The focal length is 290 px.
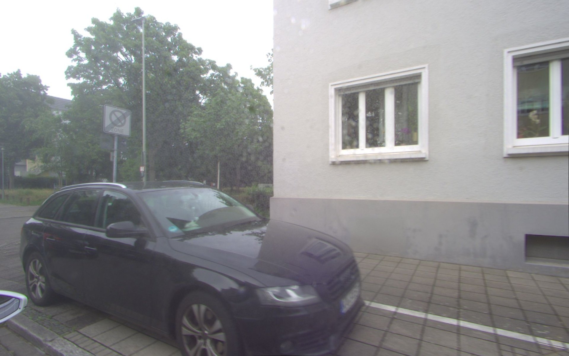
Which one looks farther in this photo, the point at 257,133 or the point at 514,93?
the point at 257,133

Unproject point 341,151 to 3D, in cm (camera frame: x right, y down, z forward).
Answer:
(121, -65, 616)

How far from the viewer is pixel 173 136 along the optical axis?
23.6 meters

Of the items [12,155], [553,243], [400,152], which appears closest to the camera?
[553,243]

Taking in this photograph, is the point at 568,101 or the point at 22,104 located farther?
the point at 22,104

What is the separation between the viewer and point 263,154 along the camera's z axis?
38.4 meters

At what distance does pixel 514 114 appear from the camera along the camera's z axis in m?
4.55

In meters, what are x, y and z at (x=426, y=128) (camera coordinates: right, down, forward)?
(2.49, -0.93, 5.13)

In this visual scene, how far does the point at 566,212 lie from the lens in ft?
13.5

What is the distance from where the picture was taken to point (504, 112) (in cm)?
456

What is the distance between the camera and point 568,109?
4.49 metres

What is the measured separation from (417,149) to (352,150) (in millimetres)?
1240

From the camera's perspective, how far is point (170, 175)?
30904 mm

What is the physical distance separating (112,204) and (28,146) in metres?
35.4

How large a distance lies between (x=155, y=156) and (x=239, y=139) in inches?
482

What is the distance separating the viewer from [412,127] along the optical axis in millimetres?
5815

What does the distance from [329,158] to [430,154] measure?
6.11 feet

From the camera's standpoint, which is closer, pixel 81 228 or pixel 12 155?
pixel 81 228

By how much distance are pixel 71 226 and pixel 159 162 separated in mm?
27147

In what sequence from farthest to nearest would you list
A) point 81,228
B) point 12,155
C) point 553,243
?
1. point 12,155
2. point 553,243
3. point 81,228

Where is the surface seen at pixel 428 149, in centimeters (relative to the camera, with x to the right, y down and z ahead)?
(252, -58, 511)

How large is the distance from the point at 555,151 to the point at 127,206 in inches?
229

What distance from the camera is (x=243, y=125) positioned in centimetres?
1513
